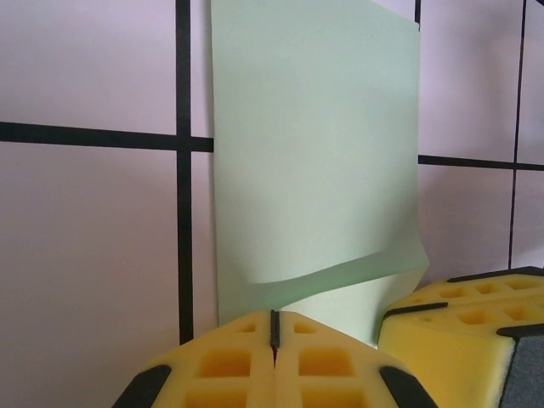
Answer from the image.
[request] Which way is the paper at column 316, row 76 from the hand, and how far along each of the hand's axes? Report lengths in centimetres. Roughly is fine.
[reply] 1 to the right / 6 up / 5 forward
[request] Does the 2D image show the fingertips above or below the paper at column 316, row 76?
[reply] below
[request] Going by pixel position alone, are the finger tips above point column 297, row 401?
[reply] yes
